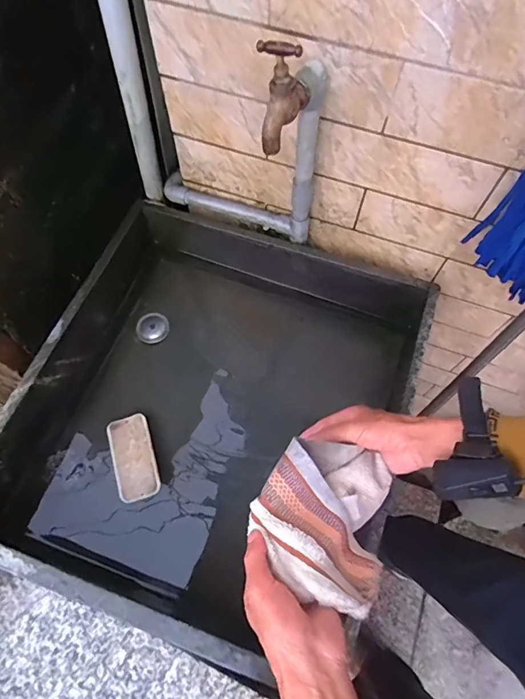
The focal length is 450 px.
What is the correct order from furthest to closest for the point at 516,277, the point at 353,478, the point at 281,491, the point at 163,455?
the point at 163,455 → the point at 516,277 → the point at 353,478 → the point at 281,491

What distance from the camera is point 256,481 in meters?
0.83

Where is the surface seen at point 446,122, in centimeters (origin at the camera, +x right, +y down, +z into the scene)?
(20.8, -25.6, 51.0)

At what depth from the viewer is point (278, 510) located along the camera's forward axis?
430 millimetres

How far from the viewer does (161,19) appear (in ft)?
1.70

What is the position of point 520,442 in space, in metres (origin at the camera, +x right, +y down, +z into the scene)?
(0.237, 0.086, 0.416)

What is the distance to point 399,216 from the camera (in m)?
0.67

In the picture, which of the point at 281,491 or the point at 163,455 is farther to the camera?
the point at 163,455

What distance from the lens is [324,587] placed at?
38.3 centimetres

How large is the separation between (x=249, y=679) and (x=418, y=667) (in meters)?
0.87

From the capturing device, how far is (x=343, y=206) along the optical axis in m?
0.69

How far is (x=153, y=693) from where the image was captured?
508mm

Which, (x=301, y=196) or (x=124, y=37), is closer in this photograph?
(x=124, y=37)

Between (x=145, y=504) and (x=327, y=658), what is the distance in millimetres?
477

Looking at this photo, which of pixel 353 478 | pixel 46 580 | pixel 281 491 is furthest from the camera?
pixel 46 580

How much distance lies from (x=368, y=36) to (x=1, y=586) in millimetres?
835

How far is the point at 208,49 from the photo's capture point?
0.53 meters

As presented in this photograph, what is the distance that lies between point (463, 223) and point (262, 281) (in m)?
0.36

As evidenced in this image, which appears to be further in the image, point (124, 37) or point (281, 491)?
point (124, 37)

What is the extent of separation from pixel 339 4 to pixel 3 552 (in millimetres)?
714

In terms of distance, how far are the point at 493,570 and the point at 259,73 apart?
771 mm

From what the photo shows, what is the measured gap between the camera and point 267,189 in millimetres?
713

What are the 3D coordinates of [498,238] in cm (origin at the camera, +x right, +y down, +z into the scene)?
(30.9, -14.5, 59.1)
